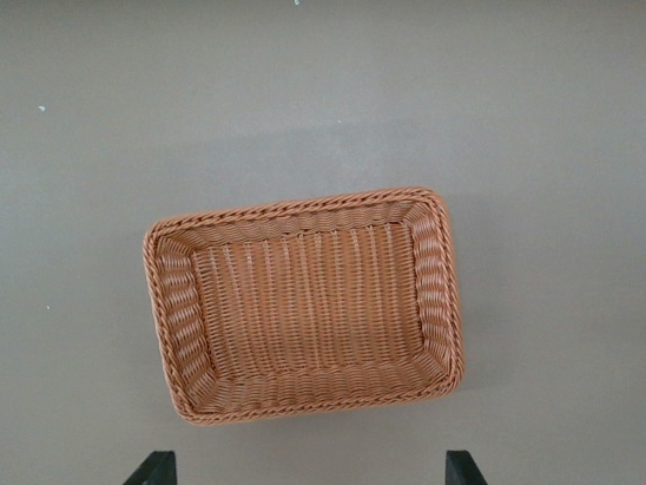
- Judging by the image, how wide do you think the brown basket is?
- around 328 mm
